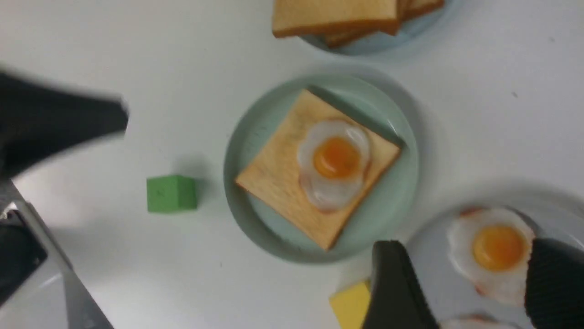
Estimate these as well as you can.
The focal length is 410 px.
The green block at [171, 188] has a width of 4.7 cm.
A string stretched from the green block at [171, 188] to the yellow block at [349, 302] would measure 20.1 cm.
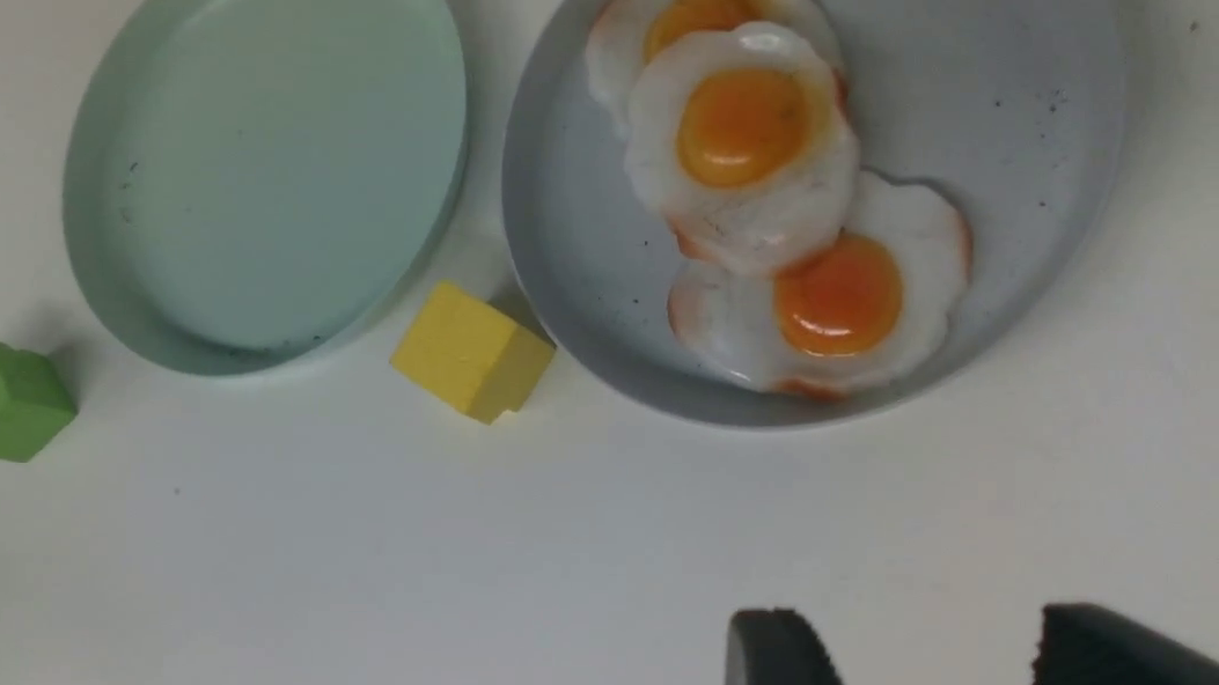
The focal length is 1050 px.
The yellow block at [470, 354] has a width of 4.6 cm.
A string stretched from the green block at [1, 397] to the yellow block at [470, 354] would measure 20.5 cm.
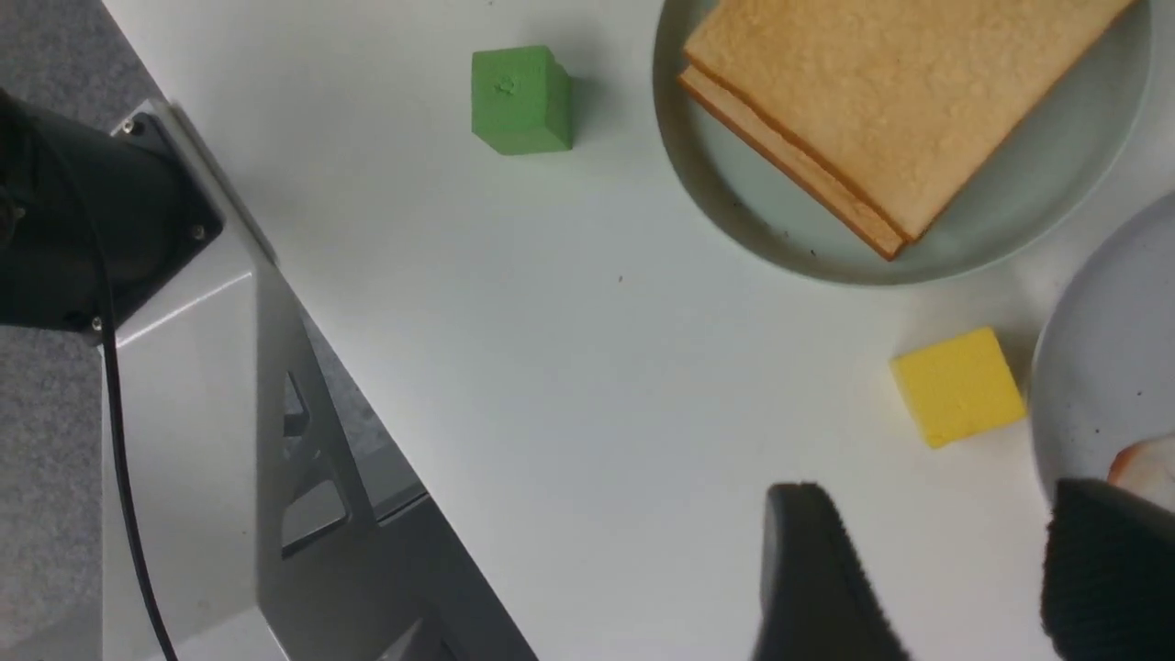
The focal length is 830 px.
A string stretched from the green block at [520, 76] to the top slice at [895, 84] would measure 15.2 cm.
